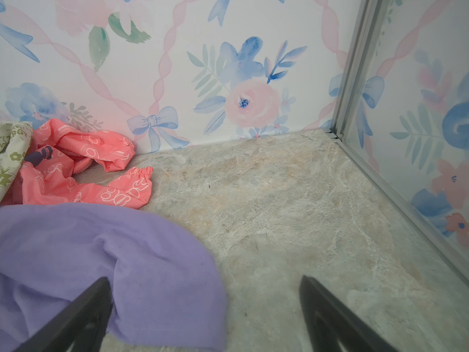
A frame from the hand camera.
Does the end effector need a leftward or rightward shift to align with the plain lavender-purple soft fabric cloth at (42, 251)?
Left, that's it.
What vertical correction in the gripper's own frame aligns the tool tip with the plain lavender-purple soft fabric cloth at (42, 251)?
It's 0.145 m down.
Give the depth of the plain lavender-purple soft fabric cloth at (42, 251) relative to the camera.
Looks like 0.300 m.
